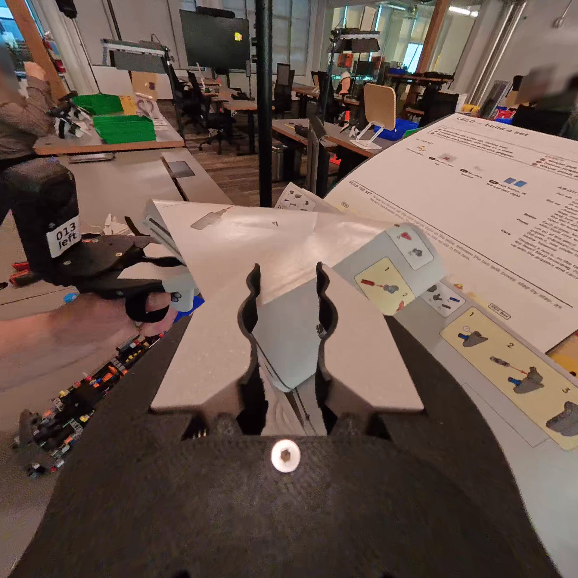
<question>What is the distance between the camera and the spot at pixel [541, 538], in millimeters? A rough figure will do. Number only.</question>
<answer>165</answer>
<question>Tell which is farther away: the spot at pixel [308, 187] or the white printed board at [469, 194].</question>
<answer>spot at pixel [308, 187]</answer>
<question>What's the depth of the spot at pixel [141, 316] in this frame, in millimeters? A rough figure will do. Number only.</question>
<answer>245</answer>
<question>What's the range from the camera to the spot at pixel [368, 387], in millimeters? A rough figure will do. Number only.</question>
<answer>67</answer>
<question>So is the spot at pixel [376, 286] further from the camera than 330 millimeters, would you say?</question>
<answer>no</answer>
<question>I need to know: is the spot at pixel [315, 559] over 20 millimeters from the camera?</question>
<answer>yes</answer>
